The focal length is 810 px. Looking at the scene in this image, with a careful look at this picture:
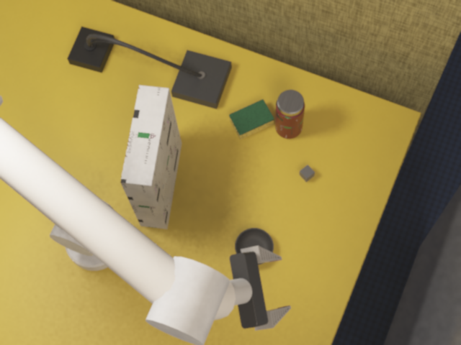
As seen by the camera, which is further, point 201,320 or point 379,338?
point 379,338

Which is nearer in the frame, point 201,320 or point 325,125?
point 201,320

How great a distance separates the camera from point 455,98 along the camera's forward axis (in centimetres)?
284.8

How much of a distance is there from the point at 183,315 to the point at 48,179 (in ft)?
0.927

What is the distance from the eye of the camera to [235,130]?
1.826 metres

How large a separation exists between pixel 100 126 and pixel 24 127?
174 mm

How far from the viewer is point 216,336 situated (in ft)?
5.490

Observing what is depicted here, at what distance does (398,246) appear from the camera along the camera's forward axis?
2.662 metres

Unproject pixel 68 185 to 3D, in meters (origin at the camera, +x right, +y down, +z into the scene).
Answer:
(-0.239, 0.020, 1.198)

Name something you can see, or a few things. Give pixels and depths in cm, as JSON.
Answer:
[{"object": "jar", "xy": [289, 113], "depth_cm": 170.5}, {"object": "block", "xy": [307, 173], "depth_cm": 177.1}]

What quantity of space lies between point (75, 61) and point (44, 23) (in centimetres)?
15.2

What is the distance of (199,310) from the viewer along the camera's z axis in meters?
1.153

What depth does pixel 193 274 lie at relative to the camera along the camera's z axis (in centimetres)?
116.5

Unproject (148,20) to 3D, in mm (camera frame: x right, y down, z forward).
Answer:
(-198, -366, 1954)

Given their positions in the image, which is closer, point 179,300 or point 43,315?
point 179,300

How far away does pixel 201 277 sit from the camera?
1.163 metres

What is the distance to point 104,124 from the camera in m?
1.857

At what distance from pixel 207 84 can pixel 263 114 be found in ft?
0.489
